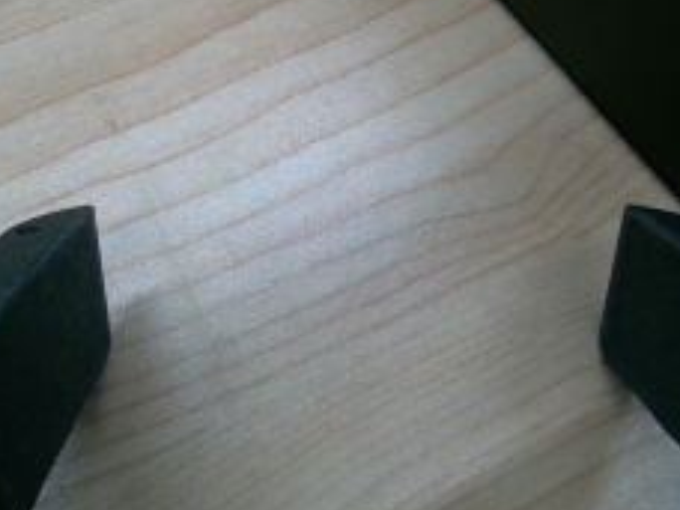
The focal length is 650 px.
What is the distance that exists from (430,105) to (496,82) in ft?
0.05

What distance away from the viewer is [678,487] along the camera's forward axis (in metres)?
0.09

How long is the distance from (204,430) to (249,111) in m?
0.06

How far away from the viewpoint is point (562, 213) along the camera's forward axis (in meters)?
0.11

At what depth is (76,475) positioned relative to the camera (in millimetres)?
91

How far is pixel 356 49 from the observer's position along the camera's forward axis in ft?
0.41

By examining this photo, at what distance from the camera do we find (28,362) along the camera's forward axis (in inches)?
2.69

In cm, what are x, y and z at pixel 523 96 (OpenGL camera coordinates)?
(3.4, 2.9, -12.3)

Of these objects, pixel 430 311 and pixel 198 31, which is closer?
pixel 430 311

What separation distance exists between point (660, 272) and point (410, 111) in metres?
0.06

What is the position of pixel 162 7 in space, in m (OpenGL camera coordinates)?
(-0.036, 0.050, -0.129)

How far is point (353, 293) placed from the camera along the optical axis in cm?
10.4

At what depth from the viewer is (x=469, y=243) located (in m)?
0.11

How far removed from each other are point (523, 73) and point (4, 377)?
0.10 m

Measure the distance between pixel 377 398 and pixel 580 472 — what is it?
0.03 meters

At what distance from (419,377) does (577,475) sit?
26 mm

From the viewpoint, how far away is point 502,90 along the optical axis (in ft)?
0.40

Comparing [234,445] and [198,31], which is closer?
[234,445]

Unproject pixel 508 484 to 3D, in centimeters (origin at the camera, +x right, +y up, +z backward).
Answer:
(2.4, -3.3, -9.3)

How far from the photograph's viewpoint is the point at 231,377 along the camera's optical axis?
0.10 meters
